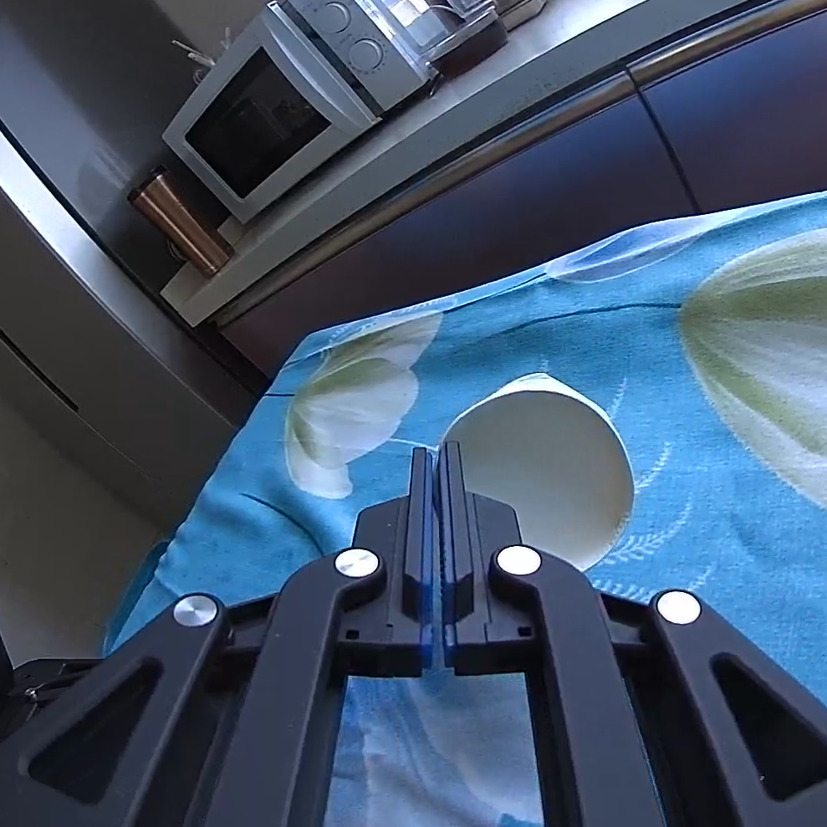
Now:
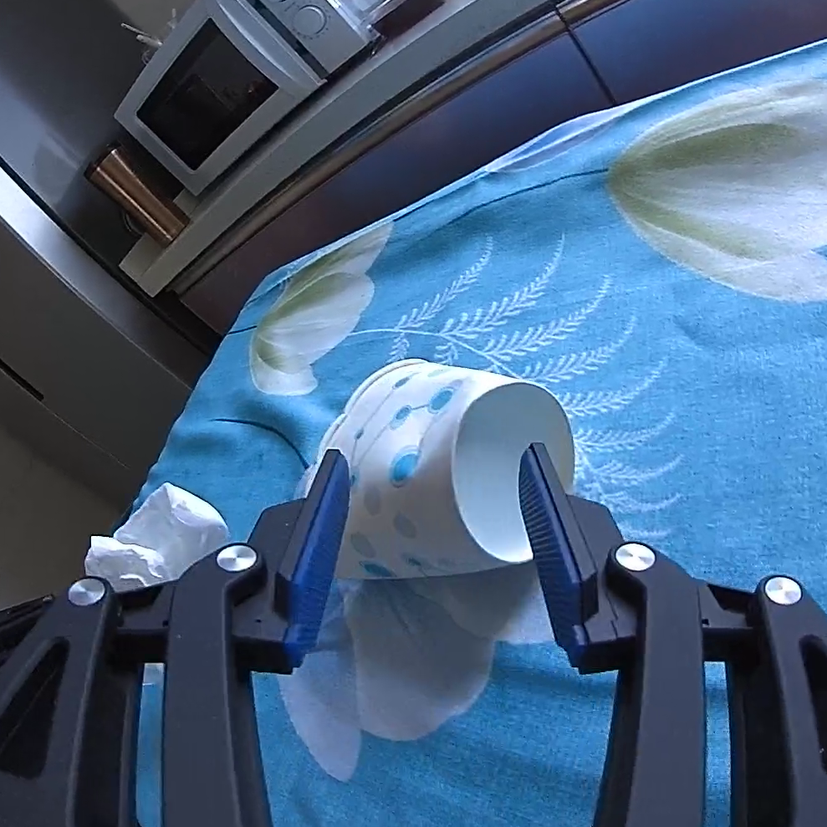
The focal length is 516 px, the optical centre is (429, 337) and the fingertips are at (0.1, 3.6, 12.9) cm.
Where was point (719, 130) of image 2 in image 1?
[809, 278]
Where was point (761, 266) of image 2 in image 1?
out of view
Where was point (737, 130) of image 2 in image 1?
out of view
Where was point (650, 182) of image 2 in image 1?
[726, 332]
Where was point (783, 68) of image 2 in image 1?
out of view
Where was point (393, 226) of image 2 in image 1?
[442, 319]
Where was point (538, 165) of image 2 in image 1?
[605, 281]
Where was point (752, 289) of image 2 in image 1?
[818, 497]
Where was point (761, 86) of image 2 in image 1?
out of view
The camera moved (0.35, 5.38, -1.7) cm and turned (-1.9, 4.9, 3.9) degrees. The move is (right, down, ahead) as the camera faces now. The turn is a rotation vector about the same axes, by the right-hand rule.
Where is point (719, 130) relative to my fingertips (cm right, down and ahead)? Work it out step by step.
Same point in image 1: (809, 278)
Lens distortion: too large to triangulate
Estimated depth ≈ 19.1 cm
Right of the camera ≈ 13.0 cm
Down from the camera ≈ -9.3 cm
From the fingertips = (right, down, depth) - fingertips = (13.0, -9.3, 19.1) - (0.1, 3.6, 12.9) = (12.9, -12.9, 6.2) cm
Between the fingers? no
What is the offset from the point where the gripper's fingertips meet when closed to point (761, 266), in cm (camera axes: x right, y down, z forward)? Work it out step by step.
Same point in image 1: out of view, so can't triangulate
Estimated depth ≈ 15.2 cm
Right of the camera ≈ 11.6 cm
Down from the camera ≈ -2.5 cm
From the fingertips = (right, down, depth) - fingertips = (11.6, -2.5, 15.2) - (0.1, 3.6, 12.9) = (11.5, -6.1, 2.3) cm
Between the fingers? no
